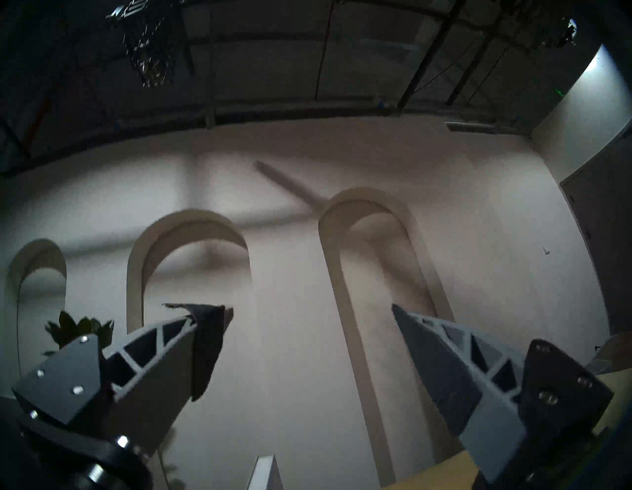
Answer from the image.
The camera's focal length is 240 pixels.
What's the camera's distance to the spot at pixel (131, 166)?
~1708 mm
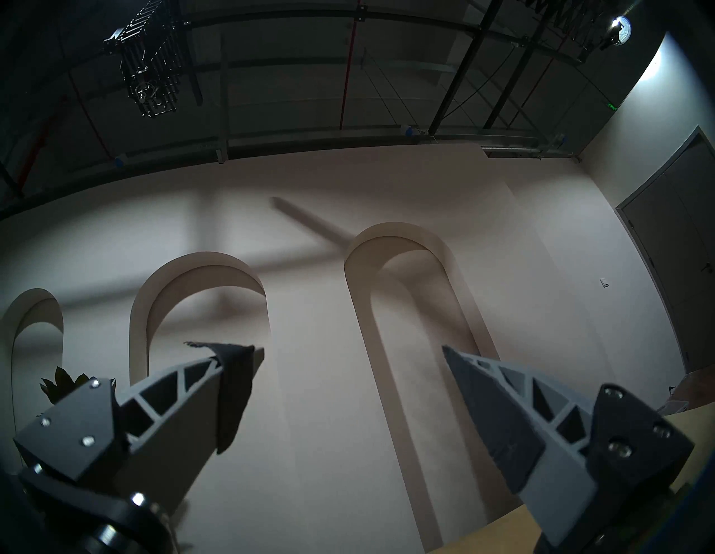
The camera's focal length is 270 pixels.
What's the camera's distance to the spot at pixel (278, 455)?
~1375 mm
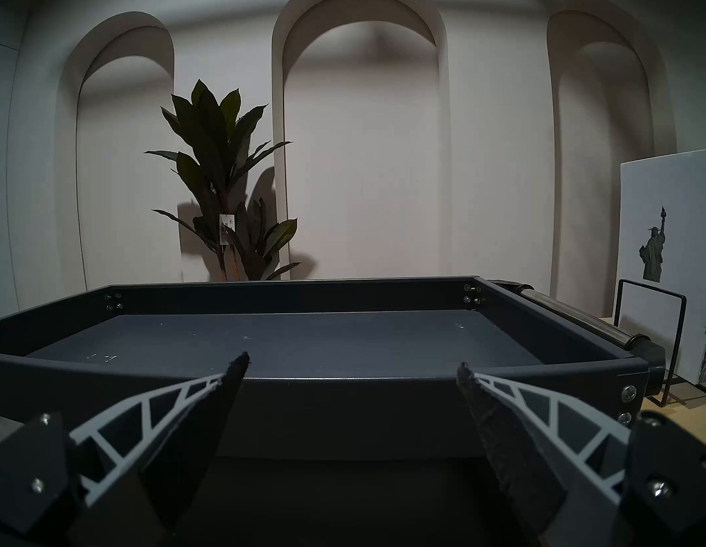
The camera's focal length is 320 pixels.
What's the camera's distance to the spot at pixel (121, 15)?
~1357 mm
